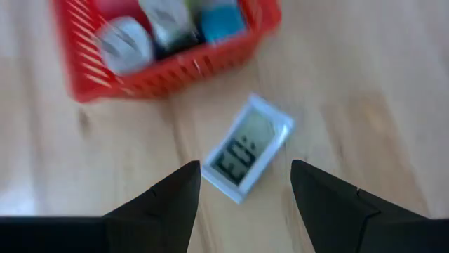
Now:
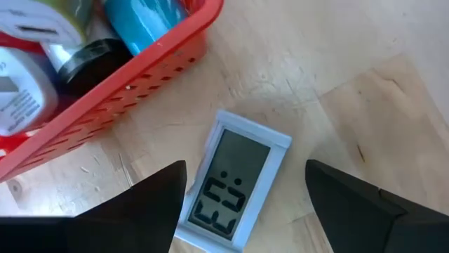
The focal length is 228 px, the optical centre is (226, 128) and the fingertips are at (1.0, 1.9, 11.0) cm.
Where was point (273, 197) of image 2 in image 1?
[272, 166]
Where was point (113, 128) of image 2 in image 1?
[169, 95]
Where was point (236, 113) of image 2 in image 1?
[262, 101]
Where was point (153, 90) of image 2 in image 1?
[209, 74]
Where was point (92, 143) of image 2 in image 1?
[151, 102]
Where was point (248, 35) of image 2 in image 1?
[280, 55]
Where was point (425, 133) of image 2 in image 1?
[389, 150]
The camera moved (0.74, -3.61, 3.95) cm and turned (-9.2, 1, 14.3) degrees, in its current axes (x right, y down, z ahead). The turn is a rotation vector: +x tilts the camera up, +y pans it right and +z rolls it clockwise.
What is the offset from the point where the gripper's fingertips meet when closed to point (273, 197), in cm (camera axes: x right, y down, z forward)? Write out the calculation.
Match in image 1: (272, 166)
Lens distortion: small
With the camera's turn undone = (272, 166) rotated by (9.2, -1, -14.3) degrees = (271, 118)
Parallax in y = 118 - 197 = -79 px
Pixels from centre = 118 - 128 = -10 px
Depth = (focal length * move down - pixels from centre * move ahead) / parallax = (228 * (-3.61) - (-10) * 3.95) / (-79) = (-823.08 - (-39.5)) / (-79) = -783.58 / (-79) = 9.9 cm
Right of the camera = (x - centre x) * depth / focal length = (273 - 226) * 9.9 / 228 = 2.0 cm
Down from the camera = (y - centre y) * depth / focal length = (197 - 128) * 9.9 / 228 = 3.0 cm
From the fingertips = (right, down, depth) - fingertips = (2.0, 3.0, 9.9) - (1.0, 1.9, 11.0) = (1.0, 1.1, -1.1) cm
Between the fingers? yes
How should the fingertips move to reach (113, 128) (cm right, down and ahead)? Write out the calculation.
Match in image 1: (169, 95)
Lens distortion: small
With the camera's turn undone = (169, 95) rotated by (9.2, -1, -14.3) degrees = (152, 73)
Parallax in y = 73 - 128 = -55 px
Pixels from centre = 73 - 128 = -55 px
Depth = (focal length * move down - pixels from centre * move ahead) / parallax = (228 * (-3.61) - (-55) * 3.95) / (-55) = (-823.08 - (-217.25)) / (-55) = -605.83 / (-55) = 11.0 cm
Right of the camera = (x - centre x) * depth / focal length = (113 - 226) * 11.0 / 228 = -5.5 cm
Down from the camera = (y - centre y) * depth / focal length = (128 - 128) * 11.0 / 228 = 0.0 cm
From the fingertips = (right, down, depth) - fingertips = (-5.5, 0.0, 11.0) - (1.0, 1.9, 11.0) = (-6.5, -1.9, 0.0) cm
Between the fingers? no
